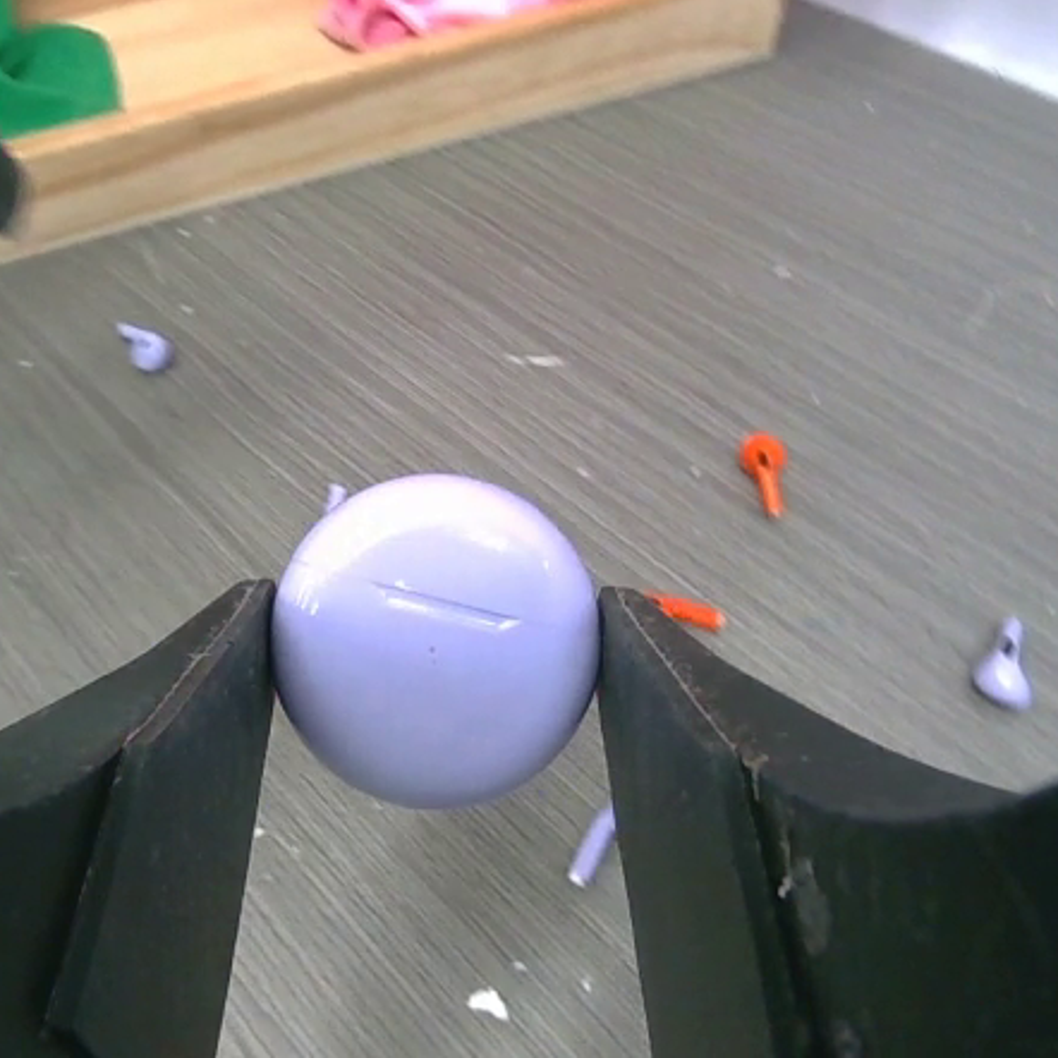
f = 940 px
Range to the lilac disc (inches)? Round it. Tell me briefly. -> Depth: 5 inches.
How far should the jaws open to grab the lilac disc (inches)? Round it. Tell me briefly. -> roughly 2 inches
